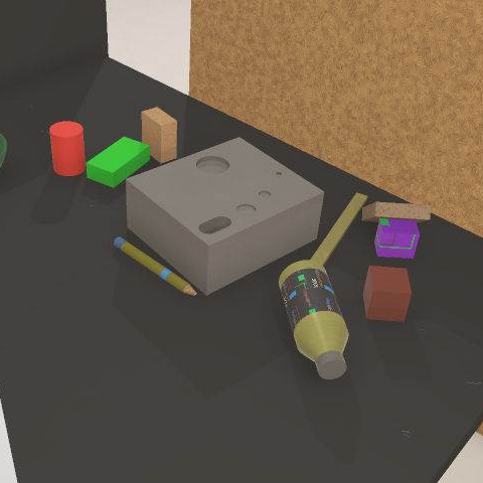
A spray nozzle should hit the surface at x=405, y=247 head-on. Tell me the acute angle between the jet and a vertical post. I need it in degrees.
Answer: 90°
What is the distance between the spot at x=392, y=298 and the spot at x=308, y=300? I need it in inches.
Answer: 4.3 inches
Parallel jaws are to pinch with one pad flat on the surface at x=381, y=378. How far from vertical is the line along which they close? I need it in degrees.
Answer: 0°
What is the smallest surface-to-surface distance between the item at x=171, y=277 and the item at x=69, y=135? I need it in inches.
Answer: 6.8 inches
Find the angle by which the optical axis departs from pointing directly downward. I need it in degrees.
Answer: 52°
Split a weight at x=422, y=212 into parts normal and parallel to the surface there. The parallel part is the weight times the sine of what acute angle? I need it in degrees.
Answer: 50°
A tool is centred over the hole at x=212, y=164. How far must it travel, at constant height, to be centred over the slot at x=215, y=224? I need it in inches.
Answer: 5.2 inches
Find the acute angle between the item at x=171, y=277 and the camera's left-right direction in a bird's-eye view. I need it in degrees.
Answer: 42°
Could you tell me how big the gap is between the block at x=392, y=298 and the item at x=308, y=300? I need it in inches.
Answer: 1.7 inches
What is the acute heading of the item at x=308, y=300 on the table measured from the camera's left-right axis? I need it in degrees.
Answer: 81°
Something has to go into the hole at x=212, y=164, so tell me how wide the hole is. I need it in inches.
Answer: 1.7 inches
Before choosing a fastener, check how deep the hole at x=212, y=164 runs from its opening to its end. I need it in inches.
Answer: 0.3 inches
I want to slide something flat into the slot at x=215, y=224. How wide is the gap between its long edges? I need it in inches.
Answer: 0.9 inches
